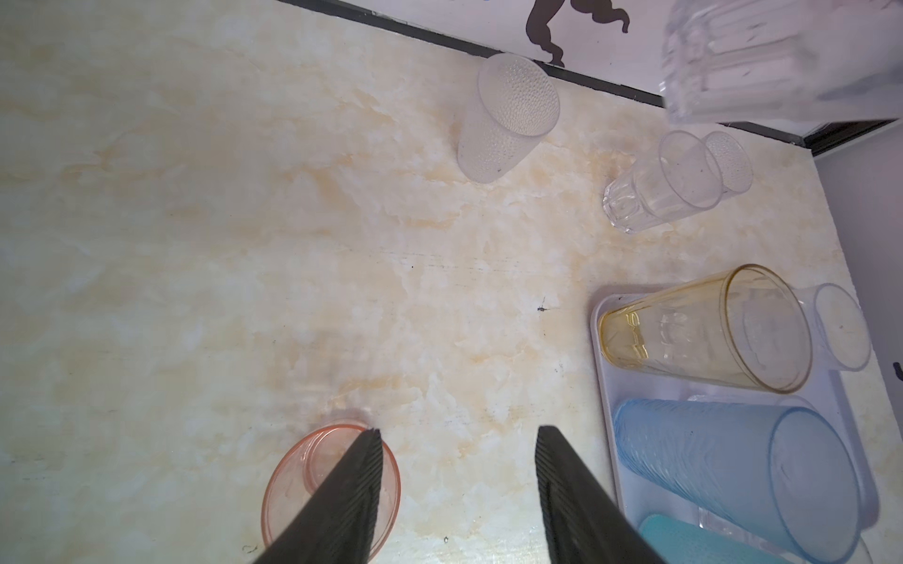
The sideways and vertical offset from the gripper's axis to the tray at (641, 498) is 183 mm to the right and 241 mm down.
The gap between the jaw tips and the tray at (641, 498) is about 325 mm.
